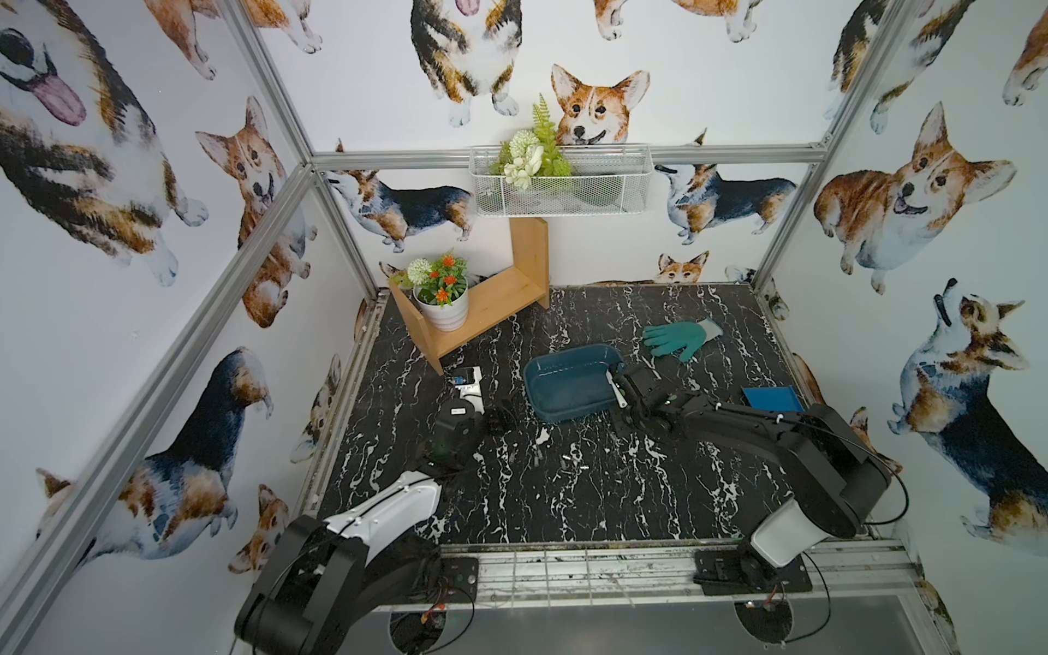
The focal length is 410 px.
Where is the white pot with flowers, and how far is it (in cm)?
(440, 285), 94.4 cm
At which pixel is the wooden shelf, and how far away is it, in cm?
(499, 295), 116.2 cm
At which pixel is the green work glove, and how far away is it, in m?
(689, 338), 1.101 m
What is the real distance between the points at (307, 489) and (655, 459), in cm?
78.0
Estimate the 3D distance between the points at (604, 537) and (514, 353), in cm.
48.8
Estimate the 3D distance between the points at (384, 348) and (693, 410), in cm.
82.6
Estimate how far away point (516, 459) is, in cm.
90.3
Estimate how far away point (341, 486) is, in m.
0.871
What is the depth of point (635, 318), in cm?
117.1
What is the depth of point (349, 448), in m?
0.923
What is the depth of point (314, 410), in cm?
96.7
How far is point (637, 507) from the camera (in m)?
0.840
